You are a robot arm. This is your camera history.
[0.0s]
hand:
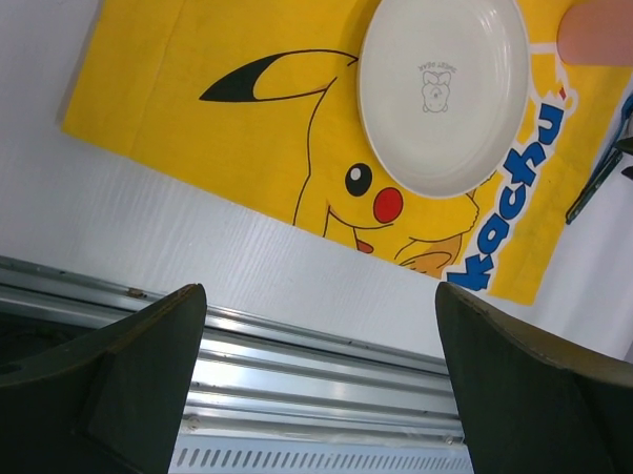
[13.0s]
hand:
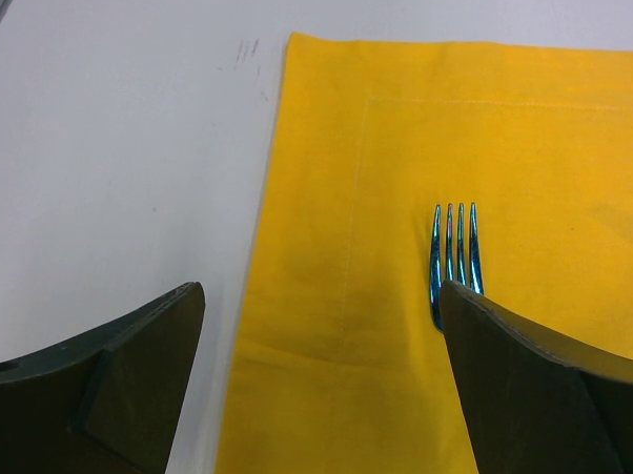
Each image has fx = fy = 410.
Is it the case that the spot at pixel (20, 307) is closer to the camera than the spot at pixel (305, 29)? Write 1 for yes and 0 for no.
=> 1
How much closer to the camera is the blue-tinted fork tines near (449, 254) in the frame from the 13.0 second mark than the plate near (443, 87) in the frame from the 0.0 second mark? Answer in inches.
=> 7.5
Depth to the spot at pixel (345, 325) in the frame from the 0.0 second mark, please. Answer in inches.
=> 16.1
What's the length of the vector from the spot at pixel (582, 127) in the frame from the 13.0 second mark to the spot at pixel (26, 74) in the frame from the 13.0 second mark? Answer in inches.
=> 12.7
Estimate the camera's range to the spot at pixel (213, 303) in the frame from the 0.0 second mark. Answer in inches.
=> 13.3
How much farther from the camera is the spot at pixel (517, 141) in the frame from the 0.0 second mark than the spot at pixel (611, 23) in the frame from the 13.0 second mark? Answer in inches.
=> 7.7
